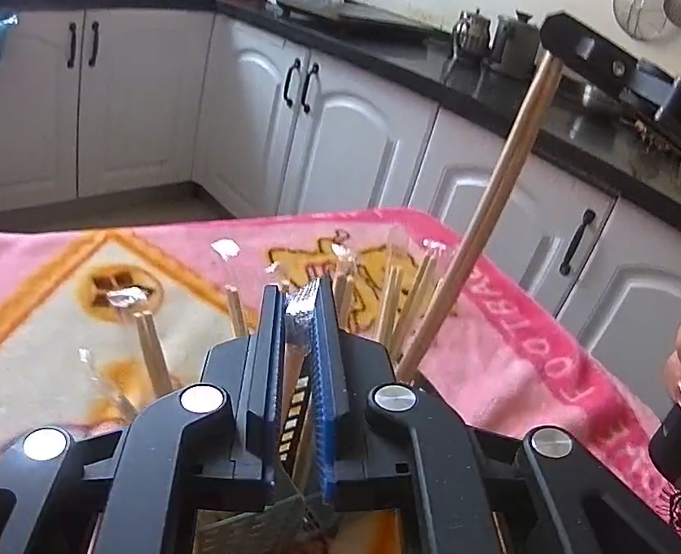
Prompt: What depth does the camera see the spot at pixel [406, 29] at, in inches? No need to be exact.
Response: 50

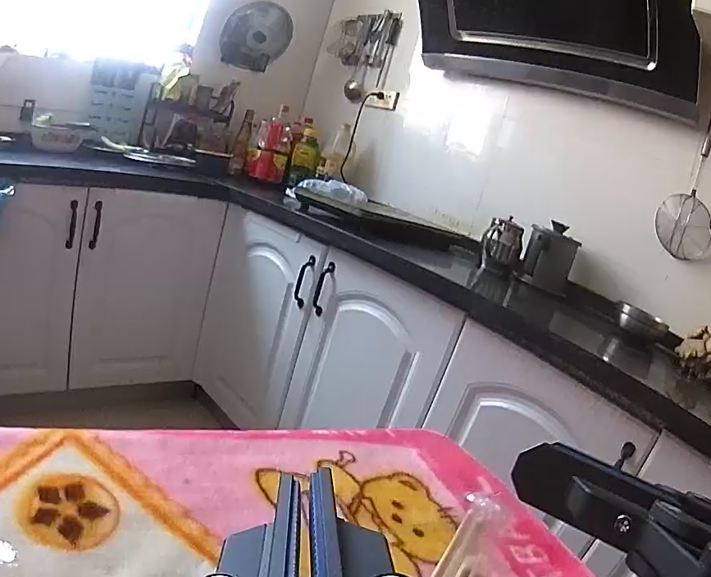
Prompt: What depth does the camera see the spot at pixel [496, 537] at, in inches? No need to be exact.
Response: 19

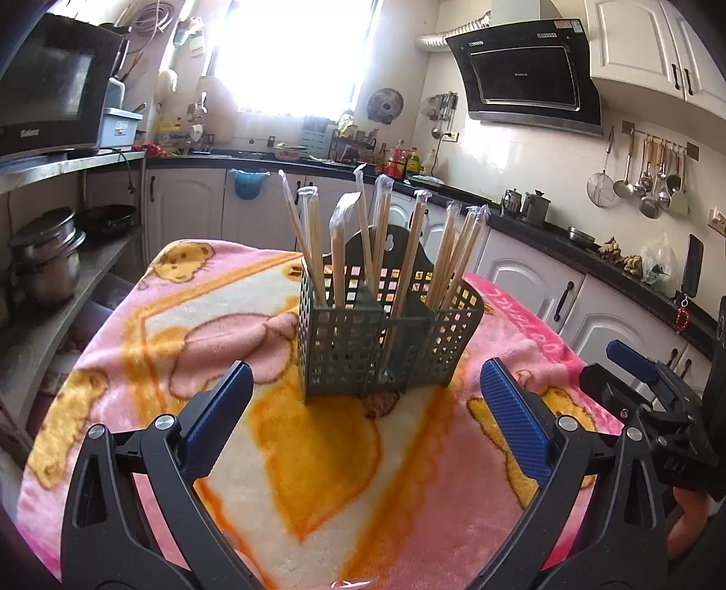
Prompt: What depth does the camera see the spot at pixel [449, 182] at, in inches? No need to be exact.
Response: 69

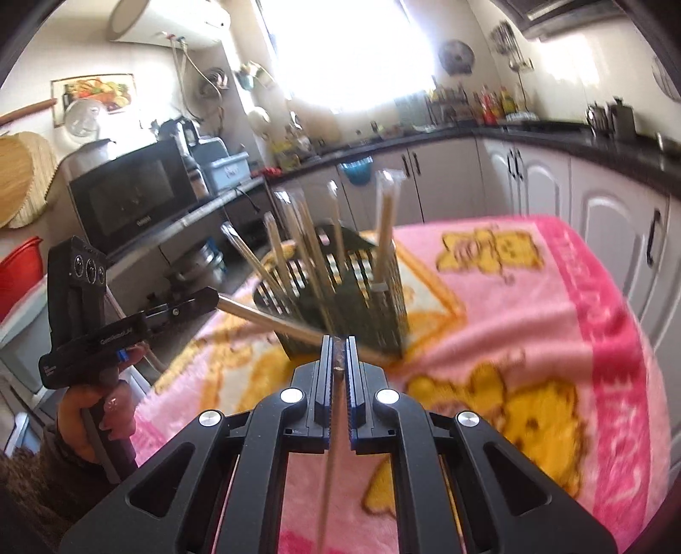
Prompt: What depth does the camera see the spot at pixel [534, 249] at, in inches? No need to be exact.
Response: 15

